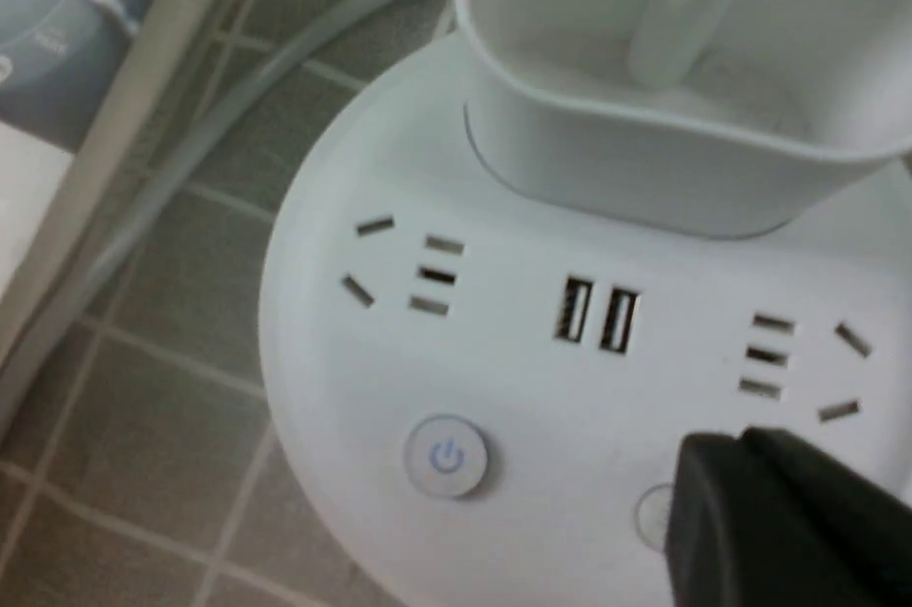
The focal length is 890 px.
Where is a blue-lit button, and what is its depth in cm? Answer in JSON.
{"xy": [446, 458], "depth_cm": 16.9}
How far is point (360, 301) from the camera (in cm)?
17.7
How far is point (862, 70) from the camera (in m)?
0.142
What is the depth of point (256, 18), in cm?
21.8
